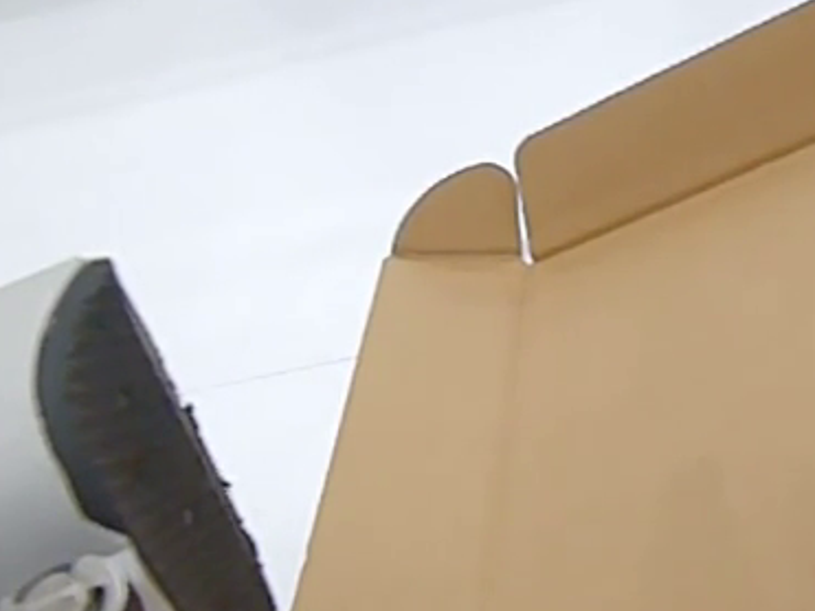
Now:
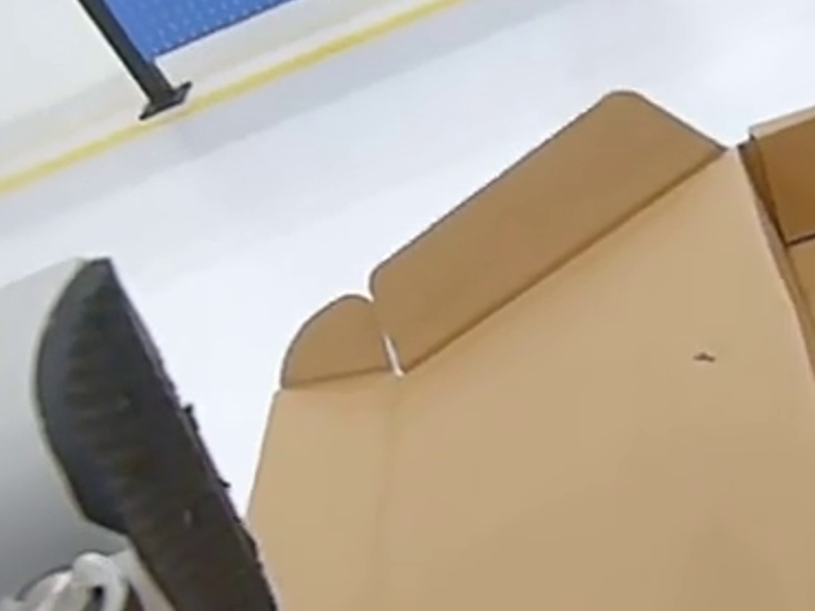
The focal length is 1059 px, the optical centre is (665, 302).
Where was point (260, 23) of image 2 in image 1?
out of view
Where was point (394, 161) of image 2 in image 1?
out of view
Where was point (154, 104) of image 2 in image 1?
out of view
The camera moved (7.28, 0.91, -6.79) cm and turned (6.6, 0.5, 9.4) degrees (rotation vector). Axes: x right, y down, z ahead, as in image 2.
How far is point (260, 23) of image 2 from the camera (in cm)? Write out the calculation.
In image 1: out of view, so can't triangulate
Depth by eye ≈ 302.7 cm
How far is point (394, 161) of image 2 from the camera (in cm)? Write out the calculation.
In image 1: out of view, so can't triangulate
Depth by eye ≈ 224.4 cm
